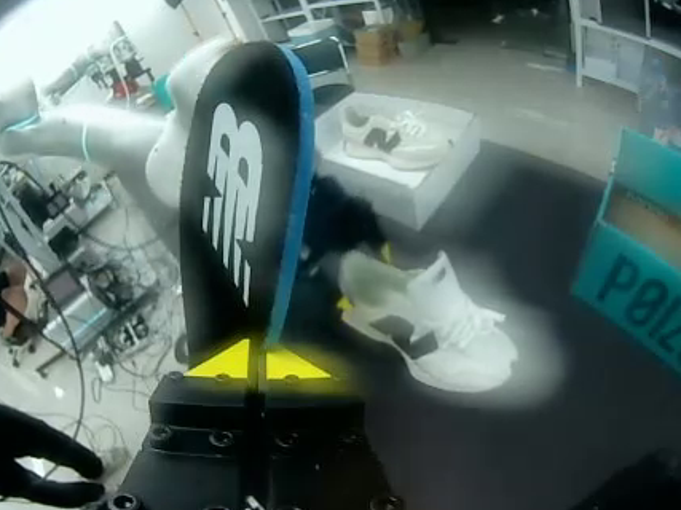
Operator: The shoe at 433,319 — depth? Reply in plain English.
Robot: Relative to the camera, the shoe at 433,319 sits at a depth of 0.40 m.
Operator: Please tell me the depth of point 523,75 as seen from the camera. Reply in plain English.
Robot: The camera is separated from point 523,75 by 2.32 m.
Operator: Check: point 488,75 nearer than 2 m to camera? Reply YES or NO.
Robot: NO
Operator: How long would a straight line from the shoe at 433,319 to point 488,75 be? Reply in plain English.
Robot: The segment joining the shoe at 433,319 and point 488,75 has a length of 2.85 m.
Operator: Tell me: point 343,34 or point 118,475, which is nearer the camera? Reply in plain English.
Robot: Of the two, point 343,34 and point 118,475, the one nearest the camera is point 118,475.
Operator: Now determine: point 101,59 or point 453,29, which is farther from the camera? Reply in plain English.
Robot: Between point 101,59 and point 453,29, the object deeper in the scene is point 453,29.
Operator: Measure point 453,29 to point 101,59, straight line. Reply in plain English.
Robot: The Euclidean distance from point 453,29 to point 101,59 measures 3.93 m.
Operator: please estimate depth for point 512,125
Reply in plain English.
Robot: The camera is separated from point 512,125 by 1.94 m.
